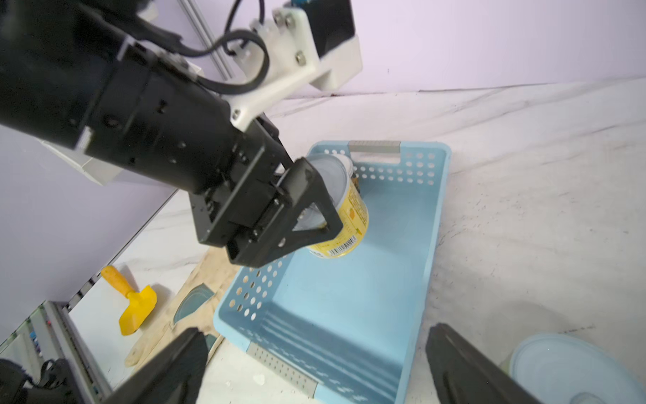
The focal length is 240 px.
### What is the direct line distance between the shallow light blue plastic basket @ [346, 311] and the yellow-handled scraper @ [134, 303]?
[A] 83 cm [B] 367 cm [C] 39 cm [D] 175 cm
C

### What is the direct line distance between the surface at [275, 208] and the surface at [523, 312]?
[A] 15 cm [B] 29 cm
B

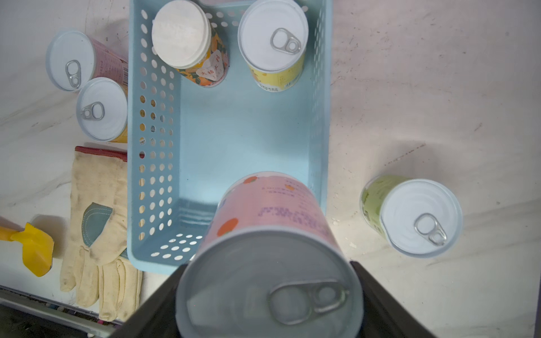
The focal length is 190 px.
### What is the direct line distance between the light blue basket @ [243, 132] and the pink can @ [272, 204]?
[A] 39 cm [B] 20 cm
B

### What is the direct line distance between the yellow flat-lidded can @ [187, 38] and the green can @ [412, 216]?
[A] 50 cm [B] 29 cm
B

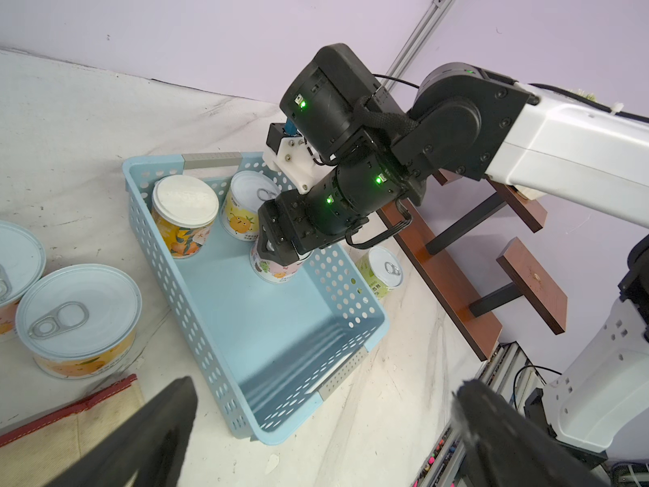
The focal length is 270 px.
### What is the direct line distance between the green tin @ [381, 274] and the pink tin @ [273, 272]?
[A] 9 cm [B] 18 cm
B

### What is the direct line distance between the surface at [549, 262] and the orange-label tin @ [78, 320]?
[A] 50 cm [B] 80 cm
B

